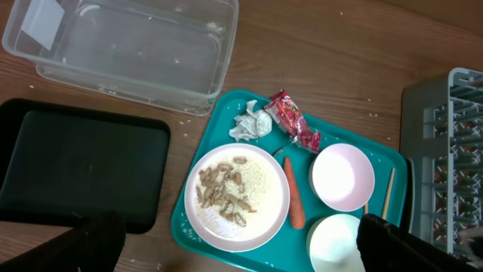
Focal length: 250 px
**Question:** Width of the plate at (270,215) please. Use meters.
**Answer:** Best guess: 0.186 m.

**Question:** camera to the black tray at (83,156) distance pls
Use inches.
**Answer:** I'd say 16.6 in.

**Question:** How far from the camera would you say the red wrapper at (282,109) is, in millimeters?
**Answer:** 458 mm or so.

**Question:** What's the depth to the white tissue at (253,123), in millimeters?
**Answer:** Around 446 mm.

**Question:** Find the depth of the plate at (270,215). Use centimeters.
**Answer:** It's about 44.4 cm away.

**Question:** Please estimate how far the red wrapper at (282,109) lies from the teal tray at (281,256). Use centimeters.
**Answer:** ~26.7 cm

